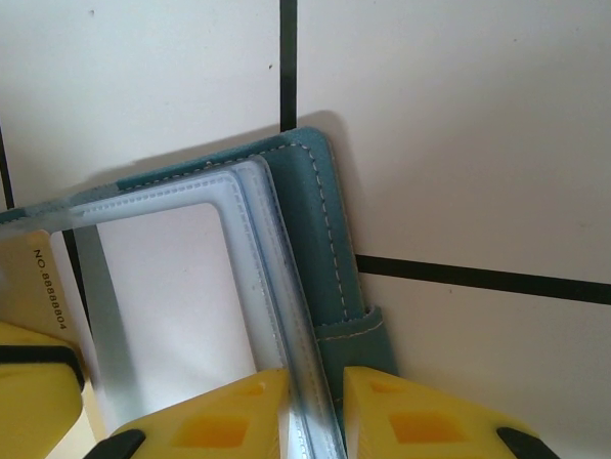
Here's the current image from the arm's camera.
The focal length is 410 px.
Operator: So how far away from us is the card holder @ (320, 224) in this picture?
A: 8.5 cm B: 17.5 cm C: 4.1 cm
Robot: A
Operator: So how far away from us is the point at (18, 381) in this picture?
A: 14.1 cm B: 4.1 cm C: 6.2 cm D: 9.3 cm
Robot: D
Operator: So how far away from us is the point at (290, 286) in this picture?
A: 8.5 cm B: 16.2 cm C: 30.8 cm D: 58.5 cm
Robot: A
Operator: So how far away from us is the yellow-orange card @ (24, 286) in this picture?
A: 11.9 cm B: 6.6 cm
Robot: A
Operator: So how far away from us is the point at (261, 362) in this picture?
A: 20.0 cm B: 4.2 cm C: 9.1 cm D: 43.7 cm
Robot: C
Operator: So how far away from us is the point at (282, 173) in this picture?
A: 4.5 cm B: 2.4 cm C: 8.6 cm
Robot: C
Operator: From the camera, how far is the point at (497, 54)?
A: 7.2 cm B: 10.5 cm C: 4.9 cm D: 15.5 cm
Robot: A
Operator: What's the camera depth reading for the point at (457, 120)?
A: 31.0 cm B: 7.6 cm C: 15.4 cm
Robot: B
